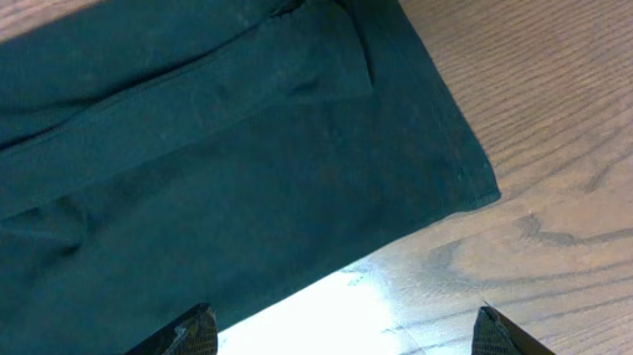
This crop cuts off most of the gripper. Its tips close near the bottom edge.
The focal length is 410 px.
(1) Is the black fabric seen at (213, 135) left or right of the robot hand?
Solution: Left, judging by the image.
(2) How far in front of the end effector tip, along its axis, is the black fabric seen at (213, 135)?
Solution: Roughly 8.2 inches ahead of the tips.
